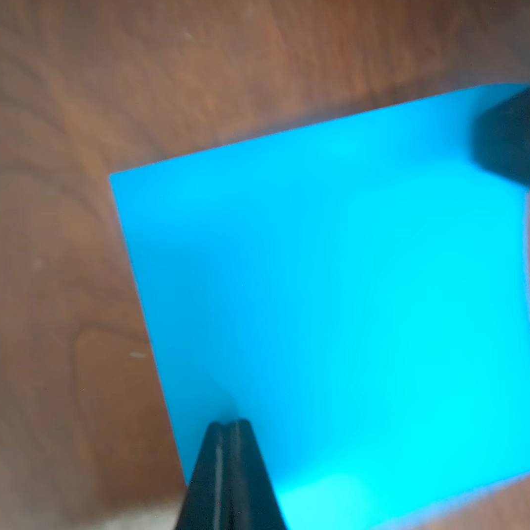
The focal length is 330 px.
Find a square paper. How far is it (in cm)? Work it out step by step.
Pixel: (327, 297)
Opposite edges: (158, 375), (529, 287)
Apparent span = √((529 − 158)² + (375 − 287)²) = 381 px
Real span ≈ 12.1 cm
Distance = focal length × real span / apparent span = 330 × 12.1 / 381 = 10.5 cm
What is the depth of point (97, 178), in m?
0.088
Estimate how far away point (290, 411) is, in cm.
9.9
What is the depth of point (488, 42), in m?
0.104
